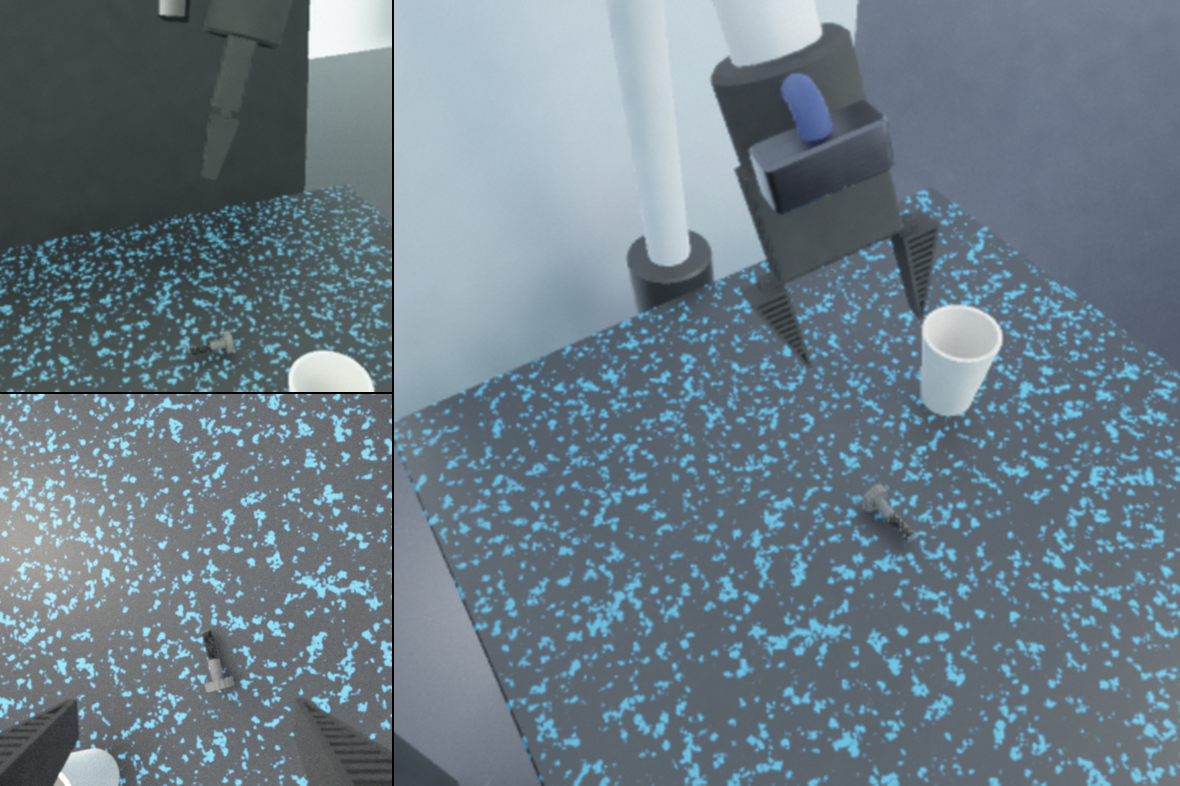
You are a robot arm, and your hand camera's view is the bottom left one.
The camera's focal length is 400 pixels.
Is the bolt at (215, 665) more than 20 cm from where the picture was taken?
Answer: Yes
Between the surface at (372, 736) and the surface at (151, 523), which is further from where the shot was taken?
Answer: surface at (151, 523)
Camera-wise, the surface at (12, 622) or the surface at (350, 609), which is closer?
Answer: surface at (350, 609)
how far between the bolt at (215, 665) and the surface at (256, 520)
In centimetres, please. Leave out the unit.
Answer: 13.2
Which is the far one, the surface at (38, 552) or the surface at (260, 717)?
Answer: surface at (38, 552)
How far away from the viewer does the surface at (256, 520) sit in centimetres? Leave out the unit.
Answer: 35.6
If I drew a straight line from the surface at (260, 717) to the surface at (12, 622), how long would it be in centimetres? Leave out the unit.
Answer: 25.5
